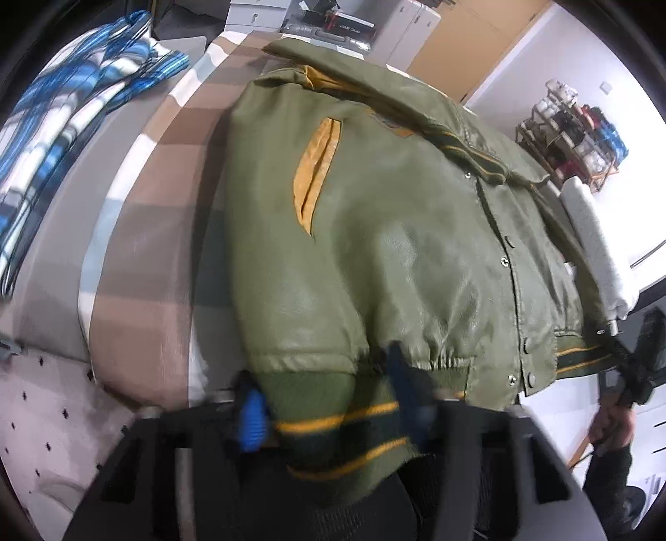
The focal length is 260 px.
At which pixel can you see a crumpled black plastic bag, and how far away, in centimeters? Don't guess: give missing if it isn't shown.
missing

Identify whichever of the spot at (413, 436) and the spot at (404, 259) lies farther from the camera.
the spot at (404, 259)

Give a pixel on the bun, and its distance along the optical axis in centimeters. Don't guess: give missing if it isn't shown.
missing

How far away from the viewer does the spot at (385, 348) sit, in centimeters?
11.6 cm

